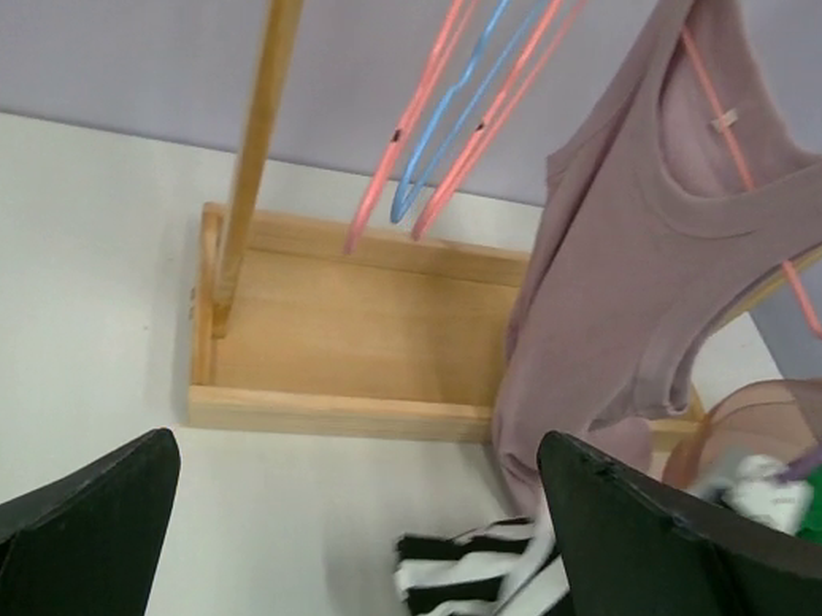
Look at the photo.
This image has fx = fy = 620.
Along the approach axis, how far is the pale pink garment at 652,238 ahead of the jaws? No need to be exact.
0.27 m

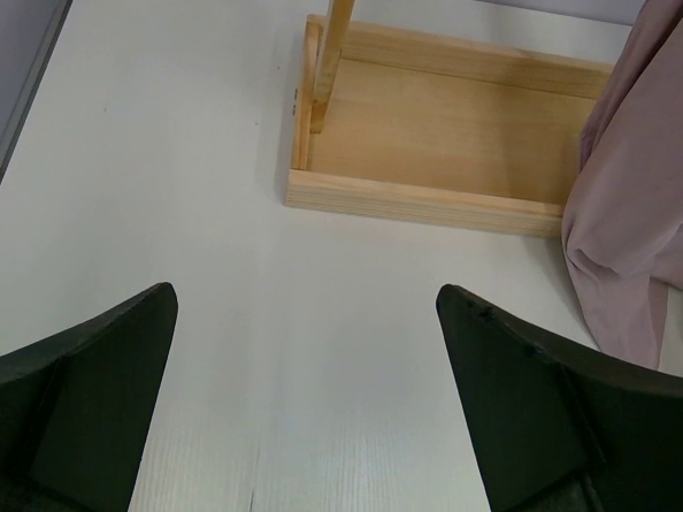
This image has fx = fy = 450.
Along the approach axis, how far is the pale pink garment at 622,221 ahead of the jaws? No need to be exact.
0.19 m

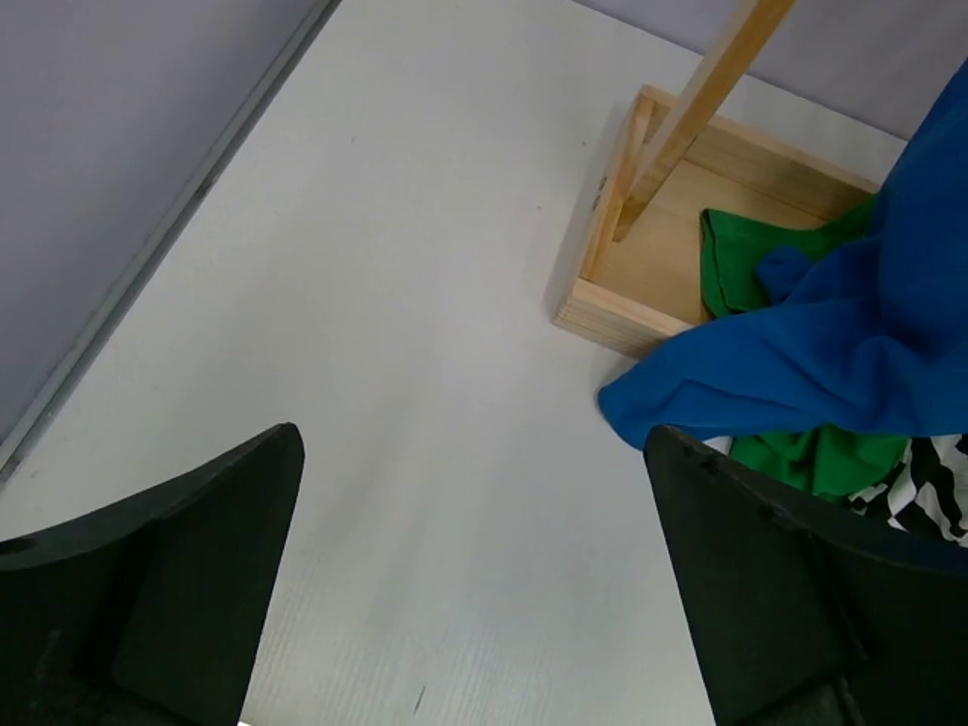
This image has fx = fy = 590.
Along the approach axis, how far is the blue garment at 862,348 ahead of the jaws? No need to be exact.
0.18 m

